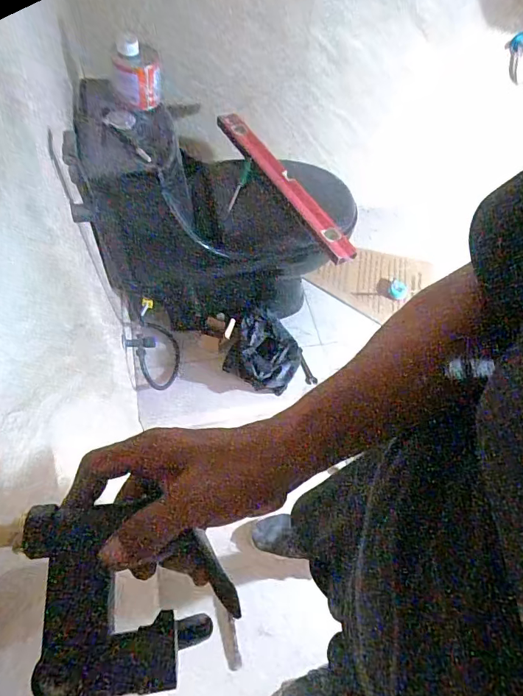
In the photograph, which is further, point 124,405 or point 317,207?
point 124,405

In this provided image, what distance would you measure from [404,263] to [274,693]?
1334 millimetres

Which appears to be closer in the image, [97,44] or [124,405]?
[97,44]

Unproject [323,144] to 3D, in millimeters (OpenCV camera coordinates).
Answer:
(209, -692, 1522)

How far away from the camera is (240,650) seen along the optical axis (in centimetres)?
110.1

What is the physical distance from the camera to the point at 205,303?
129.2cm

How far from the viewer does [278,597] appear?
3.853 ft

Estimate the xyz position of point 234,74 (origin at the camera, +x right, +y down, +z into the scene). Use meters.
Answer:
(-0.075, -0.762, 1.247)

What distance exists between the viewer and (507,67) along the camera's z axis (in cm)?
145.8

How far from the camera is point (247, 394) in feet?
4.427

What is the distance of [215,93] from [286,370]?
84.7 centimetres

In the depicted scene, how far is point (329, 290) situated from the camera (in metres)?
1.598

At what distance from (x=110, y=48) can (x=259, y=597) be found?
4.299 ft

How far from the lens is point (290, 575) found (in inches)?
47.27

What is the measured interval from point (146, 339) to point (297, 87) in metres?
0.825

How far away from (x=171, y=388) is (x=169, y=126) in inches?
26.90

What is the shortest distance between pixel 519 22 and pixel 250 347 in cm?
124.2

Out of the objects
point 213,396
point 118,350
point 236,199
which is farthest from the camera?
point 213,396

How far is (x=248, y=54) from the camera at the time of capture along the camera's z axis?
1.130 metres

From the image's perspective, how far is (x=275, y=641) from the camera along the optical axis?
112.1 cm

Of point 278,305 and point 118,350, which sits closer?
point 118,350

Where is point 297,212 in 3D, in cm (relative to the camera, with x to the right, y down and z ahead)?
(8.7, -33.1, 109.0)

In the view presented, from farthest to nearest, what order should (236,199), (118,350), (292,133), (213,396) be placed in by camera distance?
(292,133), (213,396), (118,350), (236,199)
